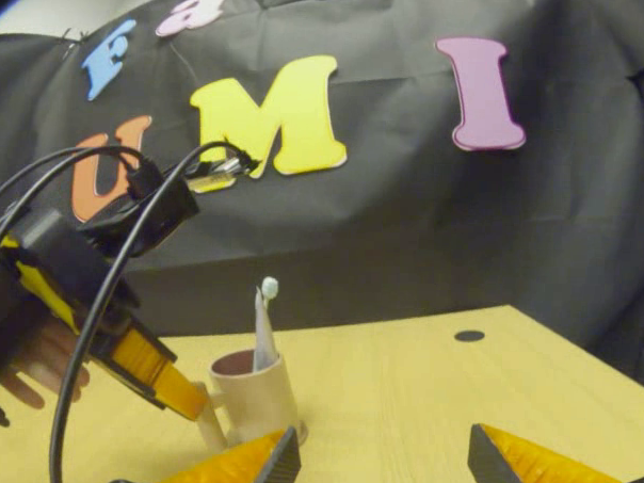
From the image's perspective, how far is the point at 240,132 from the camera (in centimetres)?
73.6

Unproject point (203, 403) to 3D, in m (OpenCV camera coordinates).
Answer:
(-0.117, 0.161, 0.268)

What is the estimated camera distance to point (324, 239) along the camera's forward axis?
0.684m

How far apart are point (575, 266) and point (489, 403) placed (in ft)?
1.474

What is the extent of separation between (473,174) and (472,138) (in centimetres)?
8.3

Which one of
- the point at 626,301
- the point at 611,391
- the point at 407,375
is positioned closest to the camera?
the point at 611,391

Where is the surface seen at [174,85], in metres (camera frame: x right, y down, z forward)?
(-0.430, -0.497, 0.791)

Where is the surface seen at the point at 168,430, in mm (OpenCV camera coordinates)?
(-207, 251, 334)

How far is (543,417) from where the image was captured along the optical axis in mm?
248

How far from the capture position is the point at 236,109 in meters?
0.739

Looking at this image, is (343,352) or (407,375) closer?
(407,375)

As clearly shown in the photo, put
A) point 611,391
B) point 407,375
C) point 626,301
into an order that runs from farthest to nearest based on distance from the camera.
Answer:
point 626,301 > point 407,375 > point 611,391

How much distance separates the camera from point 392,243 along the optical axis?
2.170 ft

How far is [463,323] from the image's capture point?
23.21 inches

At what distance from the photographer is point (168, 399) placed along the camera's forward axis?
231mm

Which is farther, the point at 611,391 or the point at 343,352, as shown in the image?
the point at 343,352

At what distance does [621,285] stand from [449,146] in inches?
19.97

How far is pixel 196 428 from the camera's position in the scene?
339 millimetres

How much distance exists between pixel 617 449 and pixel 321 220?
2.085 feet

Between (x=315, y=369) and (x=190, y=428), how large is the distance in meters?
0.223

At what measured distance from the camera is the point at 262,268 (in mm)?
711

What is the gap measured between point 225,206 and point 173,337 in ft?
1.245

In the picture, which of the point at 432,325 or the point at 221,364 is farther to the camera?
the point at 432,325
